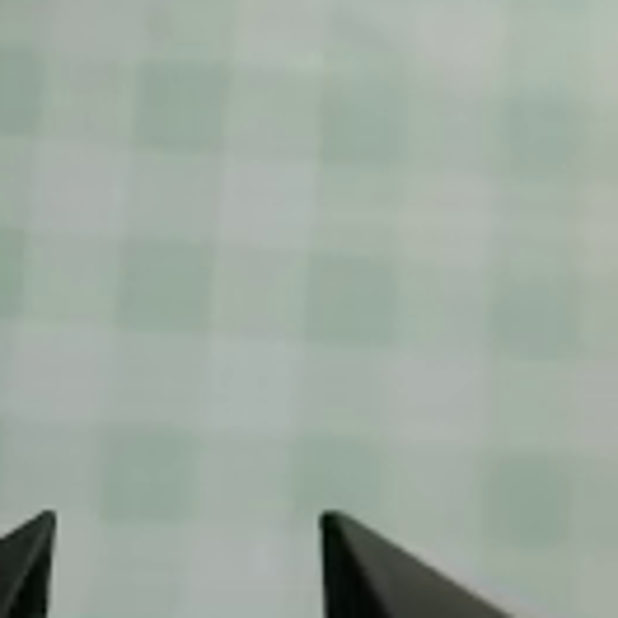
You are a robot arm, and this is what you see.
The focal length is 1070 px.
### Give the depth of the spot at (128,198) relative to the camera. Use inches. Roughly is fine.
18 inches

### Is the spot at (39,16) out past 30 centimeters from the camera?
yep

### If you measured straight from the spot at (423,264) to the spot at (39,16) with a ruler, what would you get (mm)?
203 millimeters

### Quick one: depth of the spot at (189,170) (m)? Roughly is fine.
0.47 meters

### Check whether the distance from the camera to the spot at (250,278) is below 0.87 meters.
yep

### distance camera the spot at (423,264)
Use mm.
482 millimeters

